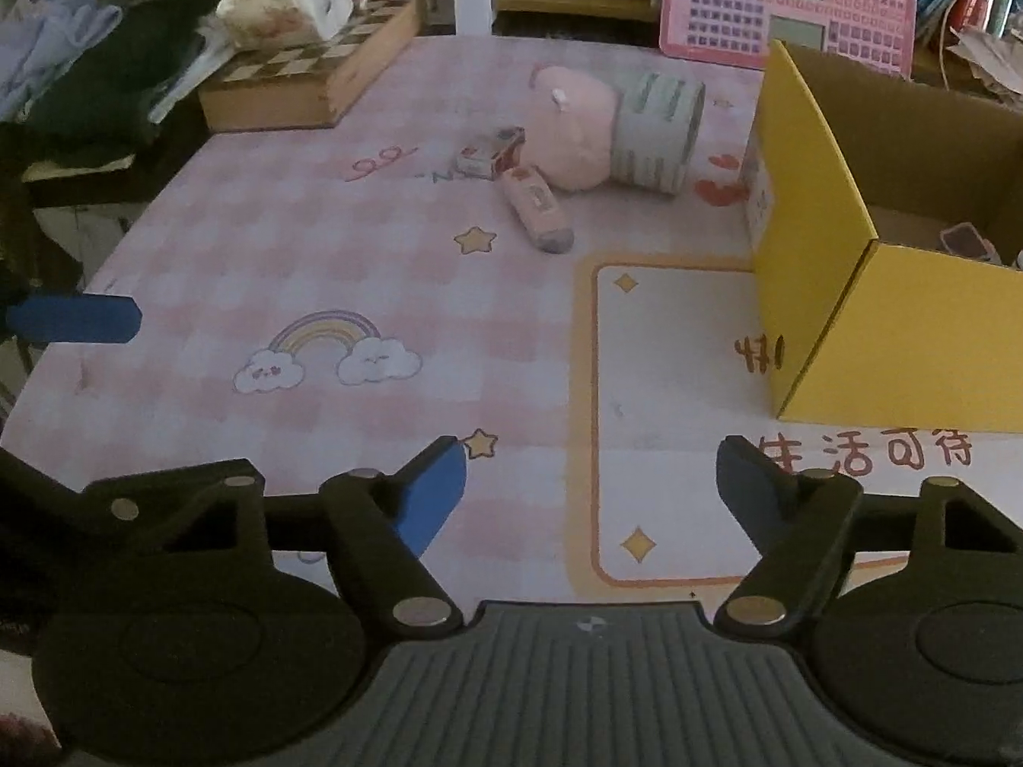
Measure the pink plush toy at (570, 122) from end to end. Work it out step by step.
Physical span ≈ 8.0 cm
Endpoints: (562, 189), (577, 70)
Apparent span = √((577 - 562)² + (189 - 70)²) = 120 px
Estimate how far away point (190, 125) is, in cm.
43.1
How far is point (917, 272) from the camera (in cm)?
19.1
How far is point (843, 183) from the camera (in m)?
0.216
